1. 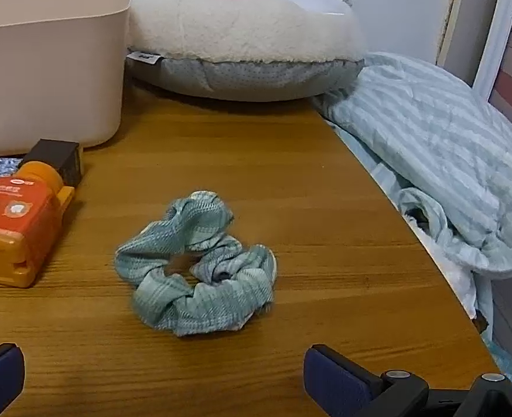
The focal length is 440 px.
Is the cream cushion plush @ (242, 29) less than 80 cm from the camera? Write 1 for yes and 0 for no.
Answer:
1
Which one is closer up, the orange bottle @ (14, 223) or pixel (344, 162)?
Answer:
orange bottle @ (14, 223)
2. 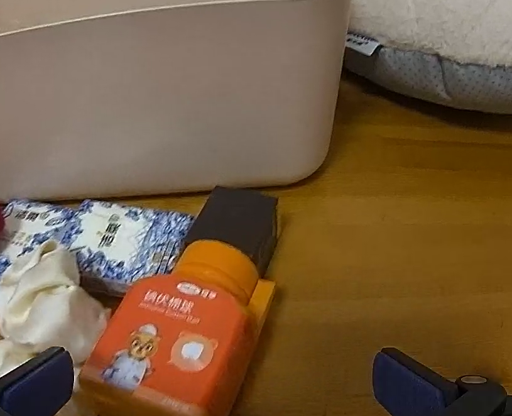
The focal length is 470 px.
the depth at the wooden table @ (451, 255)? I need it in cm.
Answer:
23.4
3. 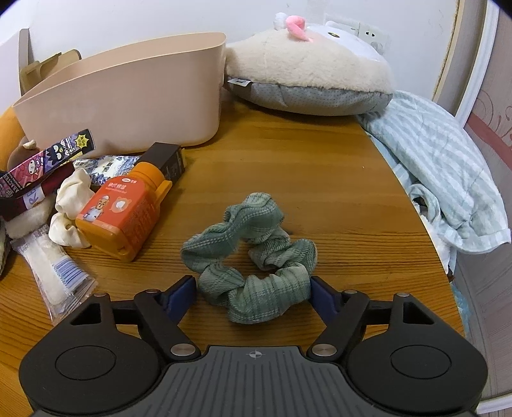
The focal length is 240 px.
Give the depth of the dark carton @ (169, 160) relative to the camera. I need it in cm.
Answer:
20.3
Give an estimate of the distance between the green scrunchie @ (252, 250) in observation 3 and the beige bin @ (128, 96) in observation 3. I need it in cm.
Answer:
19.2
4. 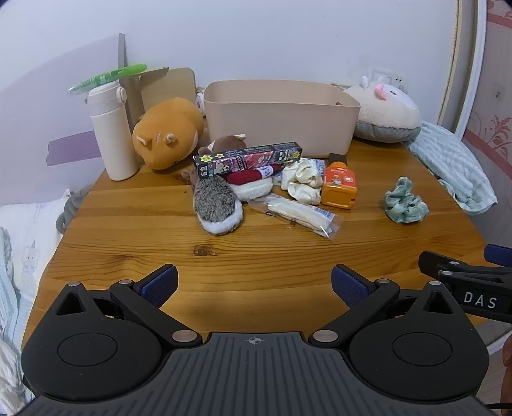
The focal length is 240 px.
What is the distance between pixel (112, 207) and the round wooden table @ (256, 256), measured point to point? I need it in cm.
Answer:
24.6
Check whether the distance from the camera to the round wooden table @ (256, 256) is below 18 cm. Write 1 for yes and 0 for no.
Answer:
0
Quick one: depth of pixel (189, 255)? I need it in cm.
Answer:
27.6
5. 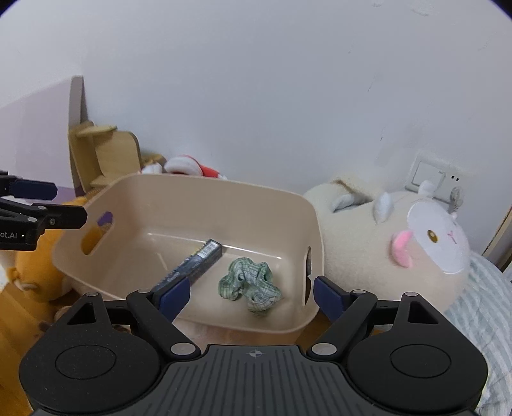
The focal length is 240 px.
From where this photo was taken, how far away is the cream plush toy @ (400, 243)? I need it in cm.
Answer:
20.7
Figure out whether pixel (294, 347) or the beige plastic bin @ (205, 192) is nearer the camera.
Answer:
pixel (294, 347)
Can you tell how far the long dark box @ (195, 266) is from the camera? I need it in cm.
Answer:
32.4
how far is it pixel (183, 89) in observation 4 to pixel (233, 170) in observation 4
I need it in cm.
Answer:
42.6
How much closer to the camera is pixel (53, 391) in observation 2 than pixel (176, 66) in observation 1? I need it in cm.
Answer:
29.0
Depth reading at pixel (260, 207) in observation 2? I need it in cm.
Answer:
21.6
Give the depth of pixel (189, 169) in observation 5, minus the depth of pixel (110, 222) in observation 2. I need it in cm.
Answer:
24.8
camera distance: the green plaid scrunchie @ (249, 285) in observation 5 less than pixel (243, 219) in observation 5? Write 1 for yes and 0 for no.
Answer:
1
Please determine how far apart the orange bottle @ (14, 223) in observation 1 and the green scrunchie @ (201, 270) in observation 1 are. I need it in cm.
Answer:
10.6
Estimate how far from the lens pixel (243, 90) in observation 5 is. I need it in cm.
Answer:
39.1
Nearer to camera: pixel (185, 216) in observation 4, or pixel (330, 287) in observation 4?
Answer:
pixel (330, 287) in observation 4
